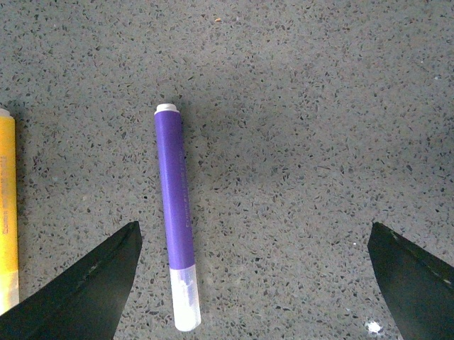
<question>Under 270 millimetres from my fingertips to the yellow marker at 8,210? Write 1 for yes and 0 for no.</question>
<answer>1</answer>
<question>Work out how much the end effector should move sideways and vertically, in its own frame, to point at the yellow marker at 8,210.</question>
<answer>left 136 millimetres / down 31 millimetres</answer>
